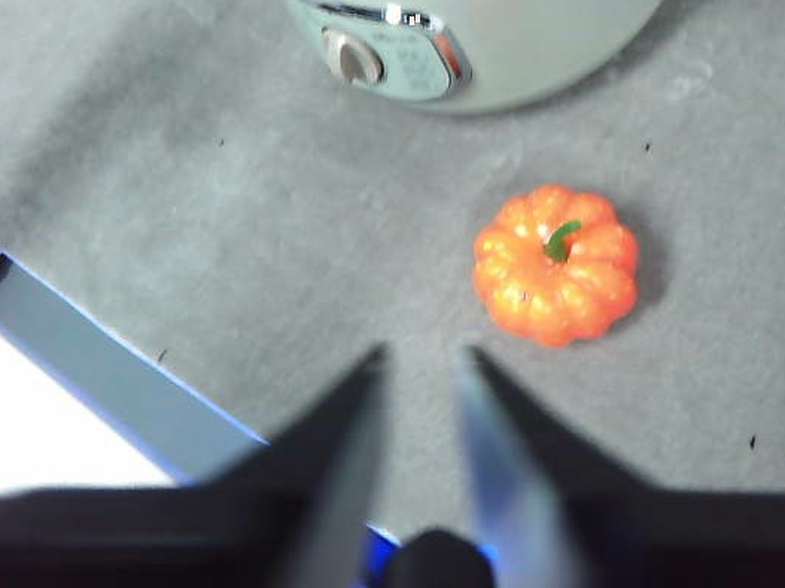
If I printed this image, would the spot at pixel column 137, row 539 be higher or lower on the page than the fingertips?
Lower.
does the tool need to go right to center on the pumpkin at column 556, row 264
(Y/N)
Y.
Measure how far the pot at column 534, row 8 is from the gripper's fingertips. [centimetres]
24.7 centimetres.
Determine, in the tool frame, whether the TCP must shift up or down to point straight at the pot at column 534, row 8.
Up.
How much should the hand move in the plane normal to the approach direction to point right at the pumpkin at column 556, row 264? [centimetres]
Right by 6.4 centimetres, down by 6.2 centimetres.
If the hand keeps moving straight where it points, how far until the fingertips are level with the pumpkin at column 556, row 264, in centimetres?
18.4 centimetres.
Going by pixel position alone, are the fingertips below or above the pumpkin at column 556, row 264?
Below.
